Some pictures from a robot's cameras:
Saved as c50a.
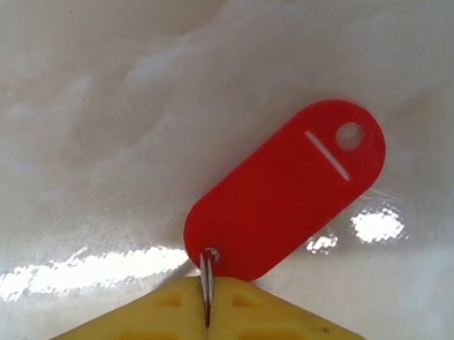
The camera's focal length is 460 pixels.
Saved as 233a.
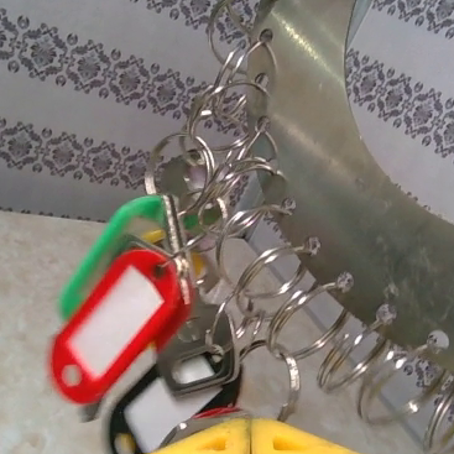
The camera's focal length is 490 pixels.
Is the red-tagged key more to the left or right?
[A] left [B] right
A
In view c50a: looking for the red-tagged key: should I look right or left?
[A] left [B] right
B
